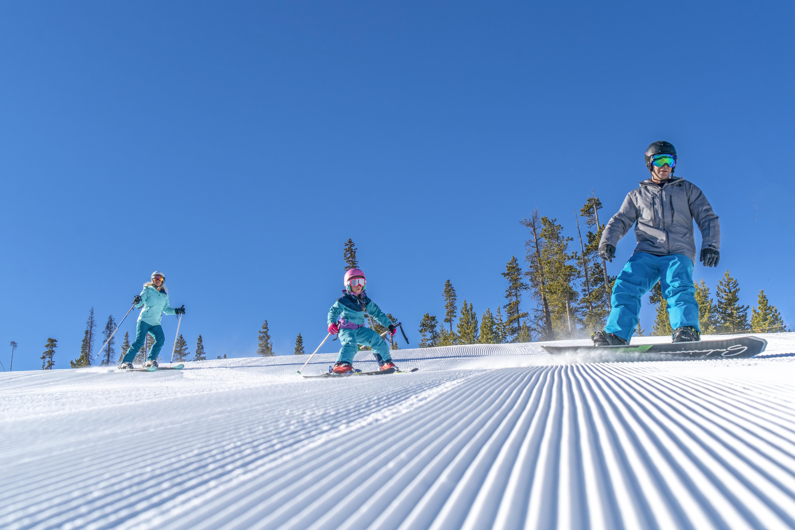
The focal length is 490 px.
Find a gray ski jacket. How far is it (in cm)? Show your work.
Pixel: (664, 219)
Endpoints: (611, 219), (717, 219)
Apparent size = 717 − 611 = 106 px
Real size ≈ 81.6 cm
Depth = focal length × real size ÷ apparent size = 490 × 81.6 ÷ 106 = 377.2 cm
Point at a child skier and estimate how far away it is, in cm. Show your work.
Pixel: (355, 323)
Endpoints: (349, 270), (352, 372)
Apparent size = √((352 − 349)² + (372 − 270)²) = 102 px
Real size ≈ 93.0 cm
Depth = focal length × real size ÷ apparent size = 490 × 93.0 ÷ 102 = 446.8 cm
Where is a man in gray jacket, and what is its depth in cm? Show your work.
Pixel: (660, 249)
Endpoints: (625, 343), (676, 149)
Apparent size = √((676 − 625)² + (343 − 149)²) = 201 px
Real size ≈ 151.0 cm
Depth = focal length × real size ÷ apparent size = 490 × 151.0 ÷ 201 = 368.1 cm
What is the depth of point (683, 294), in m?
3.464
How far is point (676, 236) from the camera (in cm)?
365.6
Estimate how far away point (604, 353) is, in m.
3.500
